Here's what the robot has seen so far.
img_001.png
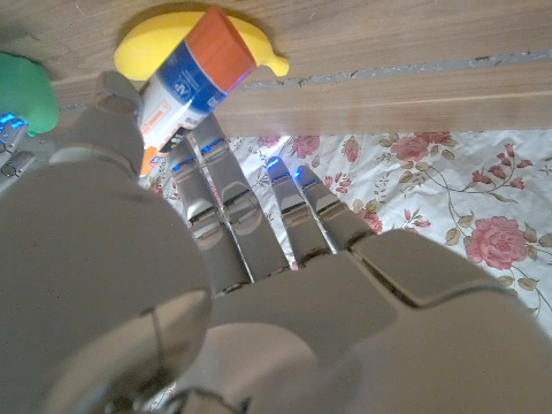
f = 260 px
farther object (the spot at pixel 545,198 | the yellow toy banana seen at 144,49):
spot at pixel 545,198
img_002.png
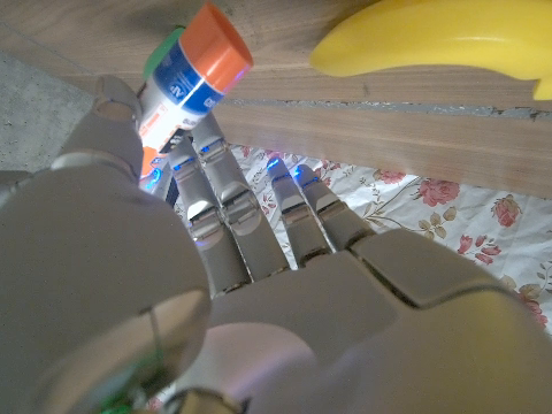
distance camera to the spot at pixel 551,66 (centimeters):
14.6
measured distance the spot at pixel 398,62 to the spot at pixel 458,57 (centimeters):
3.1
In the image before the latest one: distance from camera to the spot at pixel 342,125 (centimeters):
48.4
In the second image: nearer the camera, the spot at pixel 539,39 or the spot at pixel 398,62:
spot at pixel 539,39
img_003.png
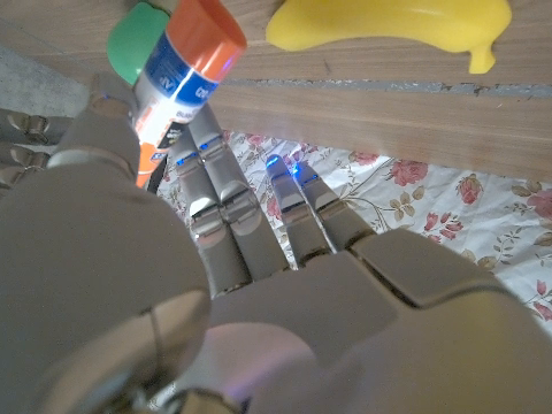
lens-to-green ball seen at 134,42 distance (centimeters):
24.6
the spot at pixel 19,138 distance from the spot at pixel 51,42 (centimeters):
41.3
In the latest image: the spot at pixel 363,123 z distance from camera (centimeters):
39.5
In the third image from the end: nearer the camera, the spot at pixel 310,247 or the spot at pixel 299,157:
spot at pixel 310,247
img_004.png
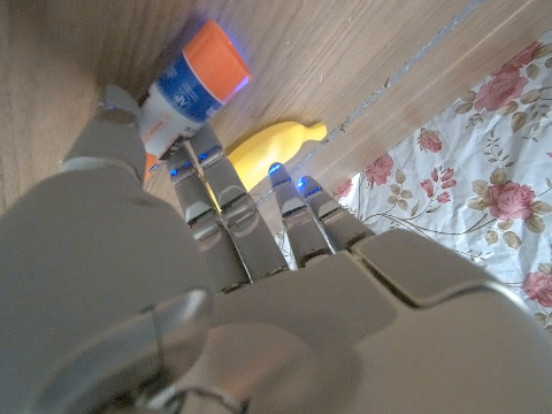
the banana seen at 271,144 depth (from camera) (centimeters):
21.4
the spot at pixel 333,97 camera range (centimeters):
23.9
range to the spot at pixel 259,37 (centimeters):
14.4
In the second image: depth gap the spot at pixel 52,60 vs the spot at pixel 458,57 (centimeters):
35.3
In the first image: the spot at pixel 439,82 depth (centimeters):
29.1
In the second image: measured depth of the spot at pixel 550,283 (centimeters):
37.7
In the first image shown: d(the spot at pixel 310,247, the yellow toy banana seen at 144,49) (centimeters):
20.7
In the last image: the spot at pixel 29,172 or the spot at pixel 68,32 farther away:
spot at pixel 29,172
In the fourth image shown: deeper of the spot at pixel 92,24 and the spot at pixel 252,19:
spot at pixel 252,19
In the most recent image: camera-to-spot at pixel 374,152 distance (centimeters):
48.2
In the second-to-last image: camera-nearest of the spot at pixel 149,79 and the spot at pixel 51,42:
spot at pixel 149,79
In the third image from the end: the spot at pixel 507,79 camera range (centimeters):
20.0
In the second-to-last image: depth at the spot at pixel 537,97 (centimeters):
22.8
